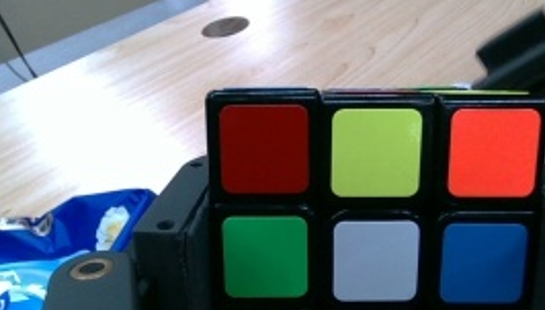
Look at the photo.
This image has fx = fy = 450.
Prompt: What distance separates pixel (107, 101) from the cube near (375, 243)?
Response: 0.35 m

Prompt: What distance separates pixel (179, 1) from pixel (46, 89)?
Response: 1.50 m

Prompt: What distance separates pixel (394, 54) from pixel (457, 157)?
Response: 0.30 m

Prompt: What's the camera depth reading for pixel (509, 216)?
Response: 0.08 m

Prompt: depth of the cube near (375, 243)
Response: 0.08 m

